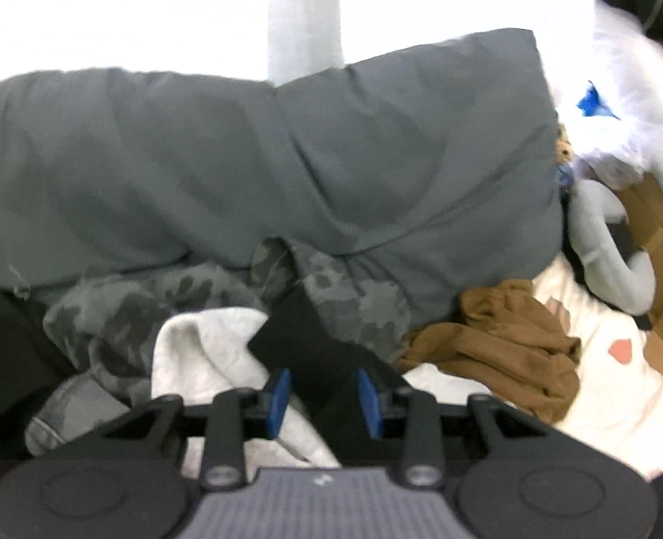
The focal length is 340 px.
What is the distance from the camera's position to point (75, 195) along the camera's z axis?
0.738ft

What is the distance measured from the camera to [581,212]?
0.499m

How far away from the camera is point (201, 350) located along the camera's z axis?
18.0cm

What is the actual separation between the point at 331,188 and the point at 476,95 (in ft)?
0.833

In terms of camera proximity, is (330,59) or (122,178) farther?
(330,59)

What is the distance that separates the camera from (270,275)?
313 mm

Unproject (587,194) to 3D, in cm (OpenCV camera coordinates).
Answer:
(49.2, -15.5, 51.1)

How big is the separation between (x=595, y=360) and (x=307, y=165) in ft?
1.762

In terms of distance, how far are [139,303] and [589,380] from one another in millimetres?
612

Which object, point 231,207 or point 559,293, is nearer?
point 231,207

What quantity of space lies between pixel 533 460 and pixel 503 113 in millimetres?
475

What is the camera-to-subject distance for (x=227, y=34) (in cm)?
29.7

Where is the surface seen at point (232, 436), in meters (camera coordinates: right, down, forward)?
(-0.023, 0.039, 0.070)

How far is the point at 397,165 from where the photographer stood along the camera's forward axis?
36.3 cm

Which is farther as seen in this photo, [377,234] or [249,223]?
[377,234]

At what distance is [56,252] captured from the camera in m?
0.223

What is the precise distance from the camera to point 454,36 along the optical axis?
15.92 inches
